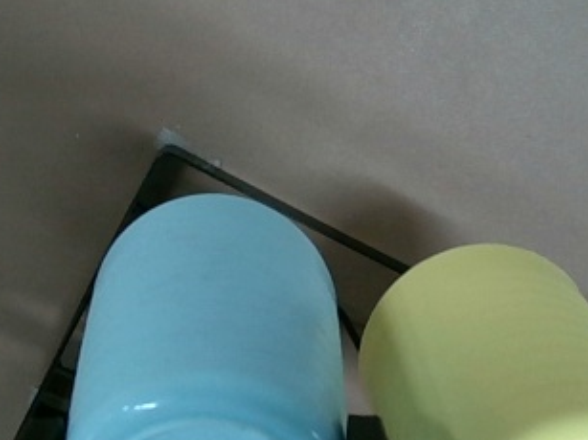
the spot at pixel (506, 23)-the spot at pixel (401, 303) closer to camera:
The spot at pixel (401, 303).
dist the spot at pixel (228, 146) to the spot at pixel (401, 303):
10.4 cm.
the spot at pixel (228, 146) depth (from camera):
29.7 cm.
sensor-to-spot at pixel (531, 16) distance:
29.2 cm.
point-to-point distance the spot at pixel (468, 39)–the spot at pixel (506, 23):
1.6 cm.
camera depth of the spot at pixel (468, 39):
29.3 cm.
viewer distance to the spot at pixel (560, 48):
29.7 cm.
lens-to-spot at pixel (374, 203) distance:
31.0 cm.
